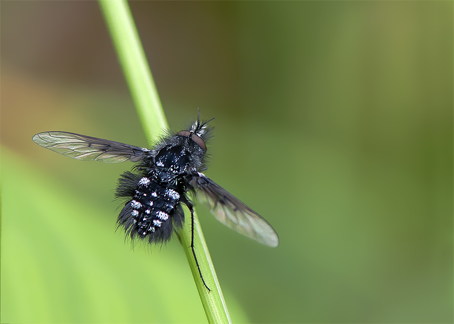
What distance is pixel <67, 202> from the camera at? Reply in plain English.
The image puts pixel <67, 202> at a depth of 2.8 cm.
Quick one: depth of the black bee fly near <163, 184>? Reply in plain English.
Measured from the camera, the black bee fly near <163, 184> is 2.7 cm away.
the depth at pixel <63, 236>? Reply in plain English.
Relative to the camera, pixel <63, 236> sits at a depth of 2.7 cm.
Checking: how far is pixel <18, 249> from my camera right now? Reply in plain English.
In camera coordinates, pixel <18, 249> has a depth of 2.5 cm.
